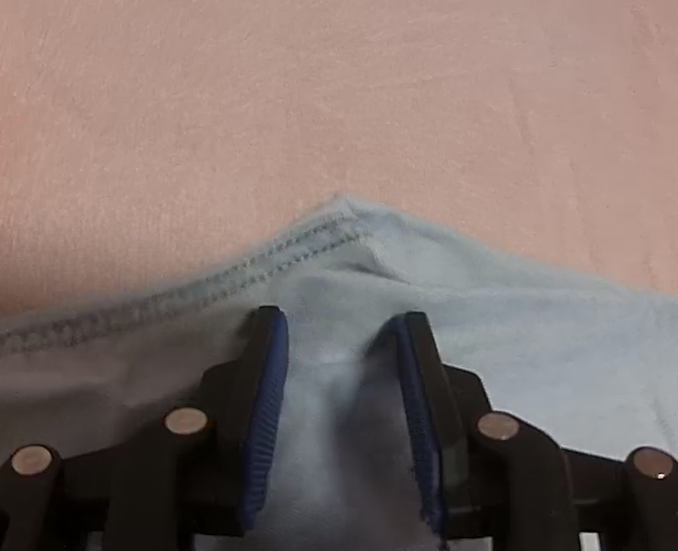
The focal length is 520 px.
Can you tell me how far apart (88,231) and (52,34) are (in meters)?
0.063

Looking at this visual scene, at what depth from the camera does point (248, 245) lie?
0.126 m

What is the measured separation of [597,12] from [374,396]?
0.255 meters

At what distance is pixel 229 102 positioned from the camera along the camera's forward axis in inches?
5.37

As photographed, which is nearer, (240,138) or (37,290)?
(37,290)

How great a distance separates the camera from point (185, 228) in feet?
0.398

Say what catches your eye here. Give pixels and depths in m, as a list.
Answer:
- pink bed (261, 25): 0.149 m
- light blue denim pants (598, 370): 0.144 m

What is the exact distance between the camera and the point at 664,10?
293mm

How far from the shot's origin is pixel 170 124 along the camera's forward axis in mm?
128

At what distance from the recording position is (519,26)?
0.661ft

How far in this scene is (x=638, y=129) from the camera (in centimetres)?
21.2

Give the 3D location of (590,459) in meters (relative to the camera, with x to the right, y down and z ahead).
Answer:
(0.042, 0.033, 0.077)

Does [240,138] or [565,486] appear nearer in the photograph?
[565,486]

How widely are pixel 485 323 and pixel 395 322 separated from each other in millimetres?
27

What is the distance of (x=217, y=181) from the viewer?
0.128 m

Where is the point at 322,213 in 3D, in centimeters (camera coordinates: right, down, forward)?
(-0.4, -1.6, 13.1)

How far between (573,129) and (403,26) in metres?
0.081

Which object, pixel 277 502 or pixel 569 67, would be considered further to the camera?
pixel 569 67
